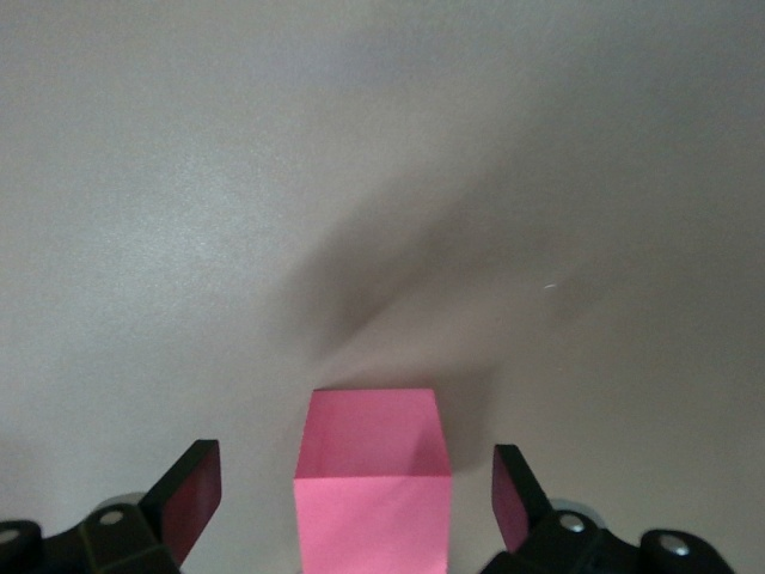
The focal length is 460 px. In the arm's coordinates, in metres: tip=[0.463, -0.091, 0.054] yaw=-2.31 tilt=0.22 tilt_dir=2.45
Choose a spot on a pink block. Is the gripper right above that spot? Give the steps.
Pink block: pixel (373, 490)
Spot straight below the gripper: (363, 379)
Error right in the image: about 0.006 m
Error up in the image: about -0.015 m
Image right, in the arm's axes = (cos(yaw), sin(yaw)) = (cos(-2.31), sin(-2.31)) = (-0.674, -0.739)
Image up, in the arm's axes = (-sin(yaw), cos(yaw)) = (0.739, -0.674)
Move = error right * image right + error up * image up = 0.006 * (-0.674, -0.739) + (-0.015) * (0.739, -0.674) = (-0.015, 0.006) m
Target = tip + move = (0.463, -0.091) + (-0.015, 0.006) = (0.448, -0.085) m
Length of the move = sqrt((-0.015)^2 + 0.006^2) = 0.016 m
Lined up (within 0.02 m)? 0.016 < 0.02, so yes
